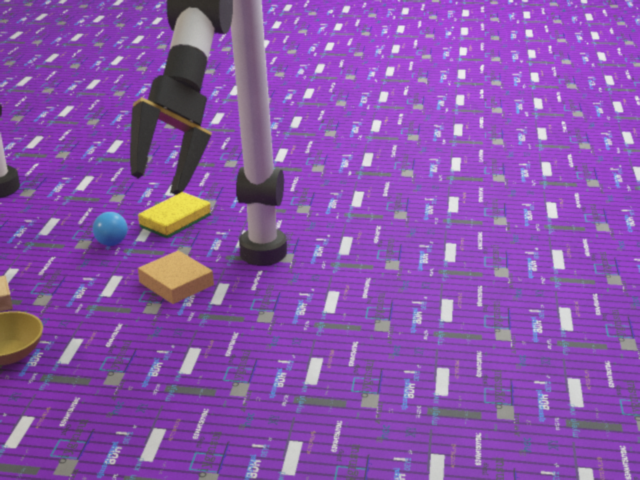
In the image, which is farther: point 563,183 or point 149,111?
point 563,183

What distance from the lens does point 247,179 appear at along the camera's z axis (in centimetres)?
149.9

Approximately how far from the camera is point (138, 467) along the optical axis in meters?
1.15

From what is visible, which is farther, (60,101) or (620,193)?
(60,101)

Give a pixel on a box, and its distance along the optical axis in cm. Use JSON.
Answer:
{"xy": [175, 277], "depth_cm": 147.6}

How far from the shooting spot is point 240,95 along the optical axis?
1413mm

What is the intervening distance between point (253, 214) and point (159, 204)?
9.52 inches

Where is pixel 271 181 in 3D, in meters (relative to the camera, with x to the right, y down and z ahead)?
(-0.075, -0.090, 1.493)

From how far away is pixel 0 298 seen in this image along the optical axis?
143.7cm

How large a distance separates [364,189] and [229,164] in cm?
28.5

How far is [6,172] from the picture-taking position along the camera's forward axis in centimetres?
178.9

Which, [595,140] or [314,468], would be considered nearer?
[314,468]

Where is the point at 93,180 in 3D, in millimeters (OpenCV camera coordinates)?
(-431, -113, 1839)

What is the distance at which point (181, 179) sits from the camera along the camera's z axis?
41.86 inches

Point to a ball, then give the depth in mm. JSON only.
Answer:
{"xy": [110, 228], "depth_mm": 1583}

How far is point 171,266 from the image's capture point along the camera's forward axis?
150.5 cm

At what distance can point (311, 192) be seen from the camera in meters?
1.78

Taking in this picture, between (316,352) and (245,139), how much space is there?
1.127ft

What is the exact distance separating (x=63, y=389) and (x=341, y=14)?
1.77 m
